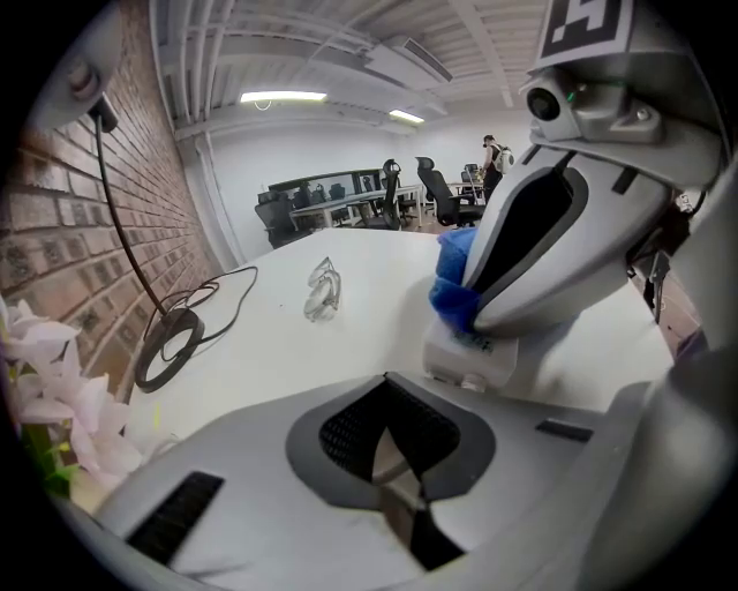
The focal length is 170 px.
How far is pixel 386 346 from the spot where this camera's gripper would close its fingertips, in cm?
3.0

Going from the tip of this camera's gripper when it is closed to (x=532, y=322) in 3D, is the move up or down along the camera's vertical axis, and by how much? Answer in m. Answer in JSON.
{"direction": "up", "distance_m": 0.038}

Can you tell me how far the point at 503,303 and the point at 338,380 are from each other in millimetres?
117

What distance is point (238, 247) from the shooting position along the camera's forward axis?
2.511 metres

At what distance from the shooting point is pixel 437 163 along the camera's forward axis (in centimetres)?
383.1

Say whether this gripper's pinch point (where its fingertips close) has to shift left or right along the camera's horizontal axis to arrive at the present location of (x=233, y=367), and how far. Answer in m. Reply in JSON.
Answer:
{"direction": "left", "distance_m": 0.156}

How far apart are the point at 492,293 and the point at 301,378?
14.4cm

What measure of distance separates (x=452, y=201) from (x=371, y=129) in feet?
13.052

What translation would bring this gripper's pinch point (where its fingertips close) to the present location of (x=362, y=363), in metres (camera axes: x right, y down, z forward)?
(-0.024, 0.005, 0.019)

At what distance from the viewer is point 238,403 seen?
3.97 inches

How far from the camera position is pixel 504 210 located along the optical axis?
8.1 cm

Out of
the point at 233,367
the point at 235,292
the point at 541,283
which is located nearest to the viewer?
the point at 541,283

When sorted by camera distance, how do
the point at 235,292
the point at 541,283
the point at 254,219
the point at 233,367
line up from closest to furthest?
the point at 541,283, the point at 233,367, the point at 235,292, the point at 254,219

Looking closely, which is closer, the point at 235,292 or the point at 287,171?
the point at 235,292

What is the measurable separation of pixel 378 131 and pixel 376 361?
225.94 inches

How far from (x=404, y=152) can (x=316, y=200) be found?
286.4 centimetres

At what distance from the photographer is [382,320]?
16.6 cm

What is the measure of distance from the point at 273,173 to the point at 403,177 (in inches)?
127.61

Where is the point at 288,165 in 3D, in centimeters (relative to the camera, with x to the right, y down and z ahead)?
(-184.8, -240.8, 274.1)

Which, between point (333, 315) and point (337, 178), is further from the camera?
point (337, 178)

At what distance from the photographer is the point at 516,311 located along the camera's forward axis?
0.060 meters

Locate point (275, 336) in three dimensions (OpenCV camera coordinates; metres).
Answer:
(-0.116, 0.052, 0.165)

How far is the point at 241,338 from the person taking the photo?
167 millimetres

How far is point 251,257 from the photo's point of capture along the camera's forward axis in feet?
9.098

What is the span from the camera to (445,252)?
0.373ft

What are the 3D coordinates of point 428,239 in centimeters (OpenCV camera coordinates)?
(9.3, -10.0, 34.2)

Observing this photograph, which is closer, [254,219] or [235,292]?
[235,292]
